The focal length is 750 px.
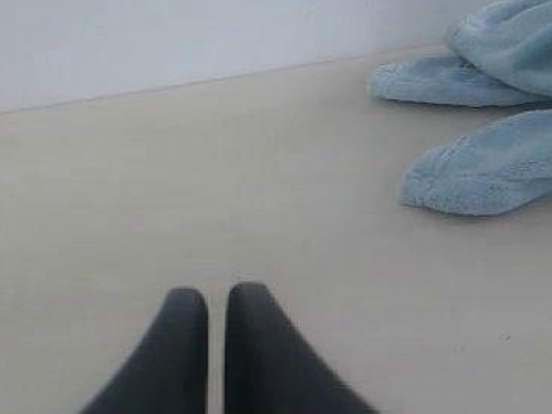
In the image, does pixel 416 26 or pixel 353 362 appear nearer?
pixel 353 362

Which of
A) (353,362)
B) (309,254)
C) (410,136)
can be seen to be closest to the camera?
(353,362)

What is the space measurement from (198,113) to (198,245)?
0.19 m

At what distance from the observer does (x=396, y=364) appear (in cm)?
37.0

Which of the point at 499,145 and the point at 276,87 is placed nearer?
the point at 499,145

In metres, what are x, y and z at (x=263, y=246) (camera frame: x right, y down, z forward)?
(-0.008, 0.024, 0.460)

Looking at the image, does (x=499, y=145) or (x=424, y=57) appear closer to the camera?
(x=499, y=145)

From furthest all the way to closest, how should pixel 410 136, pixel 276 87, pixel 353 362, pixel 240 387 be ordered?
pixel 276 87, pixel 410 136, pixel 353 362, pixel 240 387

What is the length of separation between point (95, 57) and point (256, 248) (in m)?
0.29

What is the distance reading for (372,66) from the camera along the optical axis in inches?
26.24

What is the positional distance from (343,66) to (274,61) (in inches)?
2.47

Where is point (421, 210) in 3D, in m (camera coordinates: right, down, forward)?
(0.089, 0.002, 0.476)

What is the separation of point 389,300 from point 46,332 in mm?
189

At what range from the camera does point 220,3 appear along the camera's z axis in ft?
2.12

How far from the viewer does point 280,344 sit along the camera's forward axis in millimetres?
96

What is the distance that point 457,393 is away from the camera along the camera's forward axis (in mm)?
353

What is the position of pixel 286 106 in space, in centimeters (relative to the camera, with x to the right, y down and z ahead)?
(0.9, -8.3, 62.0)

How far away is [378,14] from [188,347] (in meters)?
0.62

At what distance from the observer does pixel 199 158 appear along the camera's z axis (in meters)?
0.56

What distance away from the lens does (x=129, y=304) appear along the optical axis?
16.86 inches

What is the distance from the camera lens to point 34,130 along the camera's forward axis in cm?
63.8

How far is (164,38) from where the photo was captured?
656 mm
